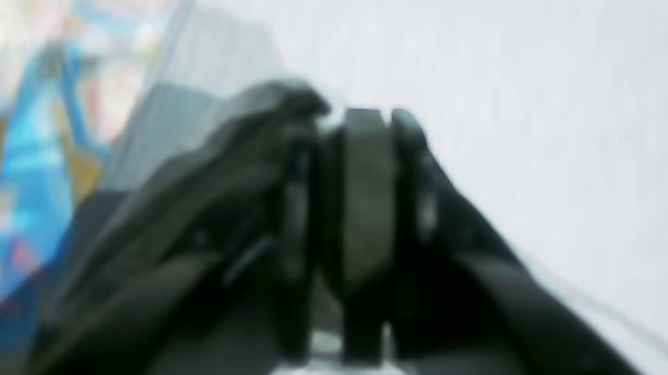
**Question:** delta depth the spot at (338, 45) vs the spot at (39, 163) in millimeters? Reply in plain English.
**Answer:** The camera's distance to the spot at (338, 45) is greater than its distance to the spot at (39, 163) by 46 millimetres.

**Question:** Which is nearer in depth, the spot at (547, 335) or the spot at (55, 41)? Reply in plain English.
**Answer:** In the depth comparison of the spot at (547, 335) and the spot at (55, 41), the closer one is the spot at (547, 335).

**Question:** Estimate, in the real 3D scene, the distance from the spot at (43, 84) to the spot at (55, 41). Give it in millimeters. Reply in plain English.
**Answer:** The segment joining the spot at (43, 84) and the spot at (55, 41) has a length of 16 millimetres.

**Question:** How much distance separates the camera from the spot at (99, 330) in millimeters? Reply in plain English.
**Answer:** The spot at (99, 330) sits 71 millimetres from the camera.

